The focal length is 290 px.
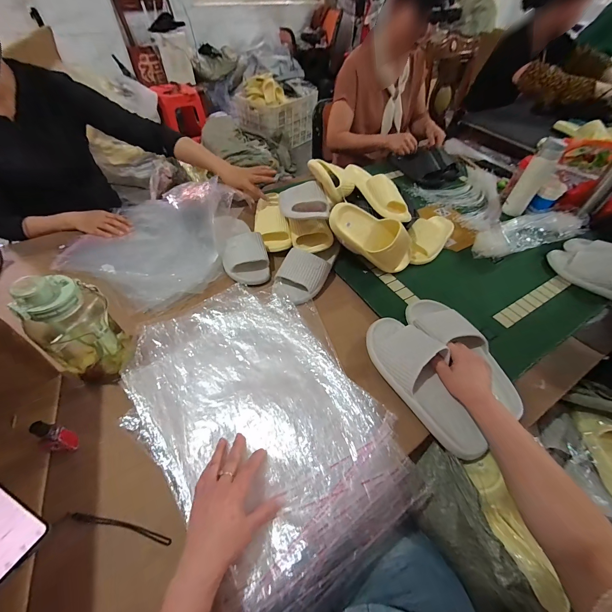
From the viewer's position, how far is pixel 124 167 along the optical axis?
2.077 metres

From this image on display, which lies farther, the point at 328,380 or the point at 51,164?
the point at 51,164

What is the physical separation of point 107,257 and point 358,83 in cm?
108.5

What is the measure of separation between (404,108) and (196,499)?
1.523 metres

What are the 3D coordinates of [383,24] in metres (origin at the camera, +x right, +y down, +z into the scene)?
(0.274, -1.001, 1.016)

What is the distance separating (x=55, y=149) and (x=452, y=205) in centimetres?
121.7

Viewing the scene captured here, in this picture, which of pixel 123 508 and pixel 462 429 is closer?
pixel 123 508

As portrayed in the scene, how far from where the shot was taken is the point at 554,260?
800 millimetres

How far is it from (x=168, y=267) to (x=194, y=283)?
93 mm

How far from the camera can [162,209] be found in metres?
0.860

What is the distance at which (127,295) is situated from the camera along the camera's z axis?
654 mm

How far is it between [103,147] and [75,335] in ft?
6.934

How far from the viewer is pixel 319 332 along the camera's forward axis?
0.598 metres

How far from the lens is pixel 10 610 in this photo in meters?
0.334

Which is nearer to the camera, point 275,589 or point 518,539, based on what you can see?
point 275,589

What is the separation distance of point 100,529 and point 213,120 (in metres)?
1.300

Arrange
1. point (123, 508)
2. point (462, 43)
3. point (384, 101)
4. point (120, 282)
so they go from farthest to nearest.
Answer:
point (462, 43), point (384, 101), point (120, 282), point (123, 508)

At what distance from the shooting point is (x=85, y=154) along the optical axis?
0.864 metres

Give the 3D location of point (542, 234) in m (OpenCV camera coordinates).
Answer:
(0.721, -0.217, 0.872)

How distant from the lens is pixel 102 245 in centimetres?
77.3

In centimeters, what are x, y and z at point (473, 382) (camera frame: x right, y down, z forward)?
(28.6, 13.0, 48.8)

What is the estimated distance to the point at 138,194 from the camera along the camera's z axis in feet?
7.304

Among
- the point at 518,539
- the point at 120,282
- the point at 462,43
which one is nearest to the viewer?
the point at 518,539
